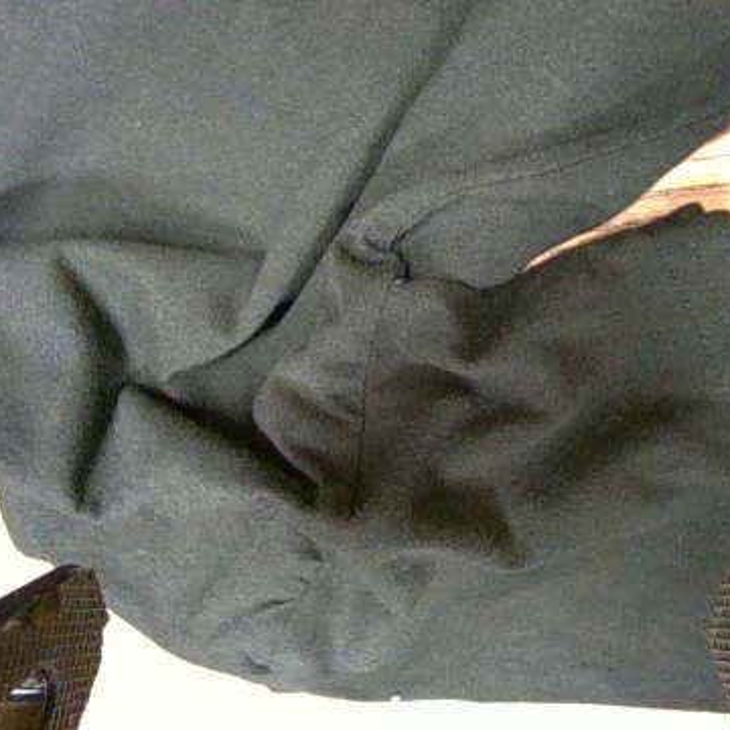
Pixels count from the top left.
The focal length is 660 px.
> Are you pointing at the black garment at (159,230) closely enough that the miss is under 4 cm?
no
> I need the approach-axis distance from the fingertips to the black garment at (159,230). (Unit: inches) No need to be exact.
5 in in the pointing direction.
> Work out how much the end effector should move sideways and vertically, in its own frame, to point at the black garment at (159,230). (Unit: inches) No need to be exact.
It's 3 in to the left and 1 in up.
